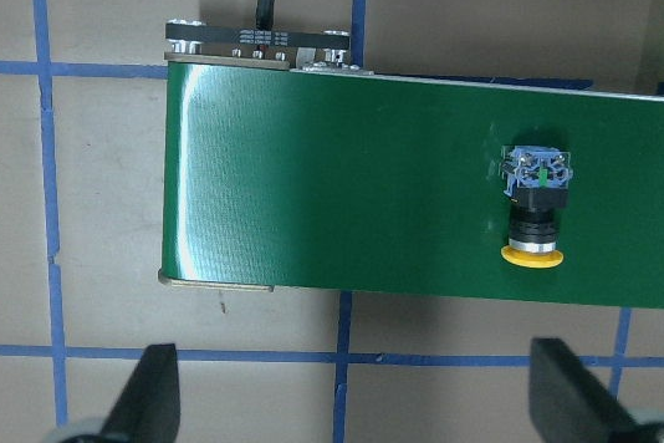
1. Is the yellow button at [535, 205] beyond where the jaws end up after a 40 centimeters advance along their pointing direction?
no
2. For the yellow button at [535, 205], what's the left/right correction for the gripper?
0.137 meters to the right
